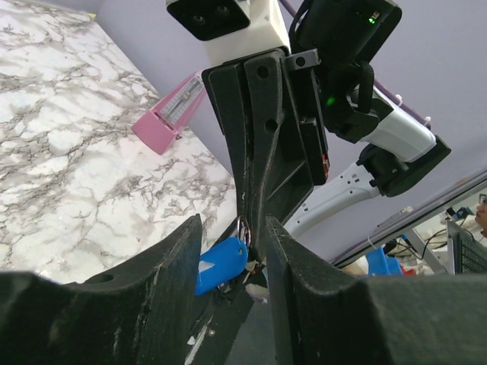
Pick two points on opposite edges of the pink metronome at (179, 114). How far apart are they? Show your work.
Physical span ≈ 7.8 cm
Edge pixels: (163, 98), (188, 123)
Span in the image = √((188 - 163)² + (123 - 98)²) = 35 px
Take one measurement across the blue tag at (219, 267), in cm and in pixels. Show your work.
Physical span ≈ 1.8 cm
Edge pixels: (210, 249), (226, 280)
Span in the image = √((226 - 210)² + (280 - 249)²) = 35 px
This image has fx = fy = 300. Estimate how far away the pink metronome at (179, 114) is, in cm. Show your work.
Depth = focal length · physical span / span in the image = 300 · 7.8 / 35 = 66.9 cm
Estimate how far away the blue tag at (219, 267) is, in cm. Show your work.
Depth = focal length · physical span / span in the image = 300 · 1.8 / 35 = 15.4 cm
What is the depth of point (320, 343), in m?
0.051
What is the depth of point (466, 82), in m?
0.672
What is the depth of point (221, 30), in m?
0.196
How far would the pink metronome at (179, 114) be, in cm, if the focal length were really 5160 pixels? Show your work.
Depth = focal length · physical span / span in the image = 5160 · 7.8 / 35 = 1149.9 cm
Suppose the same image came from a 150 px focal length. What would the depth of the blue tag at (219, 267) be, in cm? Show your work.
Depth = focal length · physical span / span in the image = 150 · 1.8 / 35 = 7.7 cm
